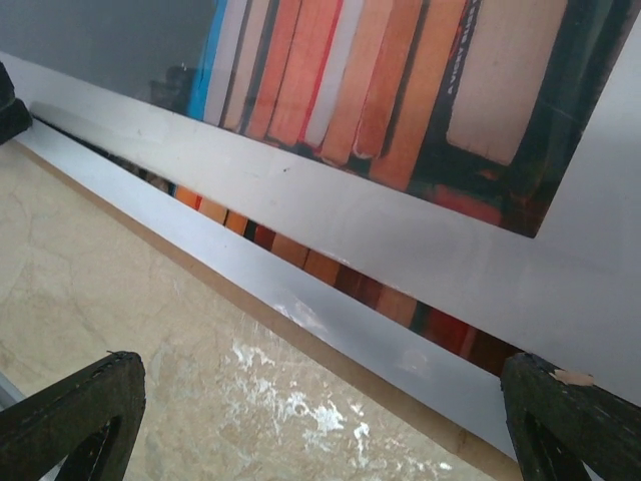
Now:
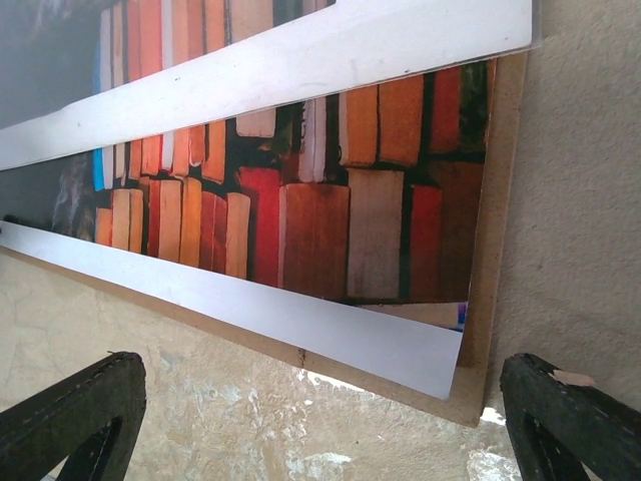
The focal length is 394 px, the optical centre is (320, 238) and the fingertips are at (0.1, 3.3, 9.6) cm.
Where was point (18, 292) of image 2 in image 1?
[39, 206]
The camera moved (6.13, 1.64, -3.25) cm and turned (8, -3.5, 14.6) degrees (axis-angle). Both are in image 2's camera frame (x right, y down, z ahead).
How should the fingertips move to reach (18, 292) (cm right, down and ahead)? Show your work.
Same point in image 1: (39, 206)
Lens distortion: small
Corrected for the turn = (39, 206) rotated by (-8, 3.5, -14.6) degrees = (79, 328)
Shift in x = 79 − 18 = 61 px
Pixels from centre = 79 − 320 = -241 px
Depth = (focal length × move right − pixels from centre × move ahead) ÷ shift = (394 × 6.13 − (-241) × (-3.25)) ÷ 61 = (2415.22 − 783.25) ÷ 61 = 1631.97 ÷ 61 = 26.8 cm
Right of the camera ≈ -20.9 cm
Down from the camera ≈ 3.7 cm
Offset = (right, down, depth) − fingertips = (-20.9, 3.7, 26.8) − (0.1, 3.3, 9.6) = (-21.0, 0.4, 17.2) cm
If I closed now, would that point be between the fingertips? no
